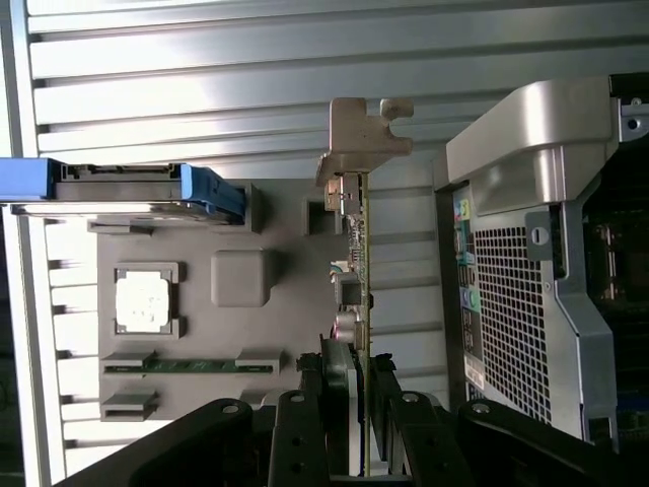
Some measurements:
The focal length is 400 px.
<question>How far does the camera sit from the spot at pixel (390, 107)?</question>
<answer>122 millimetres.</answer>
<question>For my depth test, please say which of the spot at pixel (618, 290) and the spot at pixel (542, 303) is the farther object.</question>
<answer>The spot at pixel (618, 290).</answer>
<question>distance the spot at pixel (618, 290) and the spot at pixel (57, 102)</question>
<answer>509 millimetres.</answer>
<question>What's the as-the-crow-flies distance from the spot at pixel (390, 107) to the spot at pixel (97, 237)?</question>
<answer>311 millimetres.</answer>
